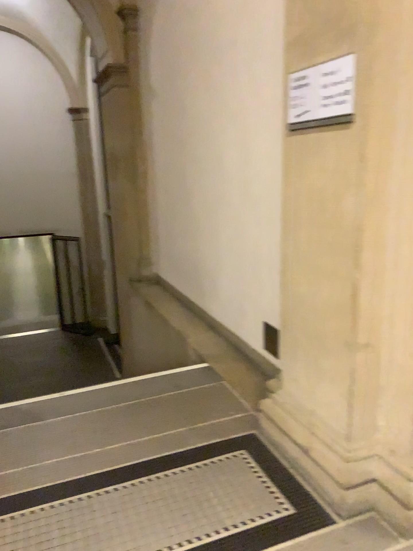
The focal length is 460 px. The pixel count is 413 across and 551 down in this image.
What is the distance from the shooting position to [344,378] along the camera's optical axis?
1.92 m

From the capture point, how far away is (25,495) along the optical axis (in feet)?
6.86

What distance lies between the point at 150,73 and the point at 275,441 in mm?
4151

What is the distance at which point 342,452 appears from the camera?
198cm

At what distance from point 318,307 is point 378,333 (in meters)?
0.27

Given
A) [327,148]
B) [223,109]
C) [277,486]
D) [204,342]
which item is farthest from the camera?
[204,342]

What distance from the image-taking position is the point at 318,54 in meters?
1.80

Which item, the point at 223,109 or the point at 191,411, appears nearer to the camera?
the point at 191,411

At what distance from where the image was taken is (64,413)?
9.08 ft

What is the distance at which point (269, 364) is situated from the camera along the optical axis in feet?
10.3

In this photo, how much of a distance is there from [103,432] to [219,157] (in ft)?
6.95

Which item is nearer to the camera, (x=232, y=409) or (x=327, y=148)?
(x=327, y=148)

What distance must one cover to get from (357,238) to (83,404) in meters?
1.98

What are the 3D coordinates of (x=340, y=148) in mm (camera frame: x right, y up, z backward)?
(507, 479, -1753)

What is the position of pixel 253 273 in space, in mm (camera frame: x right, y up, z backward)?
(323, 4, -3188)

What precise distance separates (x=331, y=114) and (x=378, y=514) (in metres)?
1.63

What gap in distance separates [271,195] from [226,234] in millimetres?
795

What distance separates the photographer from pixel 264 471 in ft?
7.21

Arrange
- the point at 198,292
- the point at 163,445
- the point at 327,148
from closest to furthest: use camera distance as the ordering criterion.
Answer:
the point at 327,148 → the point at 163,445 → the point at 198,292

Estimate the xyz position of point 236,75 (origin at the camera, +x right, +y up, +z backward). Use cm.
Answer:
(20, 133, -307)

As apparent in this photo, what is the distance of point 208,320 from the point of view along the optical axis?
4.20 metres

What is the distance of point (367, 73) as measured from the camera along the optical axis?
163 cm

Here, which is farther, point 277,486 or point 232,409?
point 232,409
